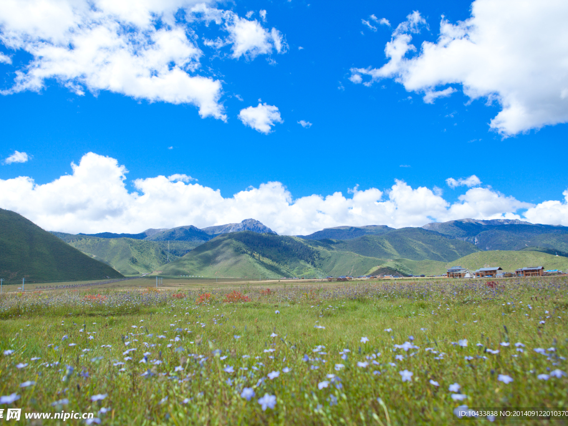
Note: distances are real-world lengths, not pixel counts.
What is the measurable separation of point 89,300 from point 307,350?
17.2 m

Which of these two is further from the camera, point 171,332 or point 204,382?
point 171,332

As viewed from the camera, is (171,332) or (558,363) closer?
(558,363)

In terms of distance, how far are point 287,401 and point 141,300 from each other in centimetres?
1655

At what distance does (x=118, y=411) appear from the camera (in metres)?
3.19

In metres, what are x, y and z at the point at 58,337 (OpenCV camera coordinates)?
(-5.99, 3.32, 7.01)

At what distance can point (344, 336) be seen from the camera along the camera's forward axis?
651 centimetres

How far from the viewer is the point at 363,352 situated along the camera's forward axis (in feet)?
16.5

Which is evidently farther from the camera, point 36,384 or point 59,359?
point 59,359

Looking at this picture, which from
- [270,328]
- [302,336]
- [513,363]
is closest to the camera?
[513,363]

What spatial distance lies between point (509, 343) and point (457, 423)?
1.88 meters

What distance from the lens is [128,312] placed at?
13.8 m

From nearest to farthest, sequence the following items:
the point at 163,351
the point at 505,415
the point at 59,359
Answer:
the point at 505,415, the point at 59,359, the point at 163,351

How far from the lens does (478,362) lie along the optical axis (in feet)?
12.4

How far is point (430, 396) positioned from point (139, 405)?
3528 mm

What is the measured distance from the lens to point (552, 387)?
9.14 feet

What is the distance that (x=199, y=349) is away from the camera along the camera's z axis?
543 centimetres

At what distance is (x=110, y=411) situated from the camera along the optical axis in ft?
10.6

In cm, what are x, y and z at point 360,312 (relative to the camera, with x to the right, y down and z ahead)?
(321, 427, 1134)

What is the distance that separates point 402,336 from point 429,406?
11.2 feet

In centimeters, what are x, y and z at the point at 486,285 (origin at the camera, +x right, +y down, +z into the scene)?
(1303, 478, 1736)

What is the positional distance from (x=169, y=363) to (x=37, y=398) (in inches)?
75.9

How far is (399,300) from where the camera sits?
13.9 meters
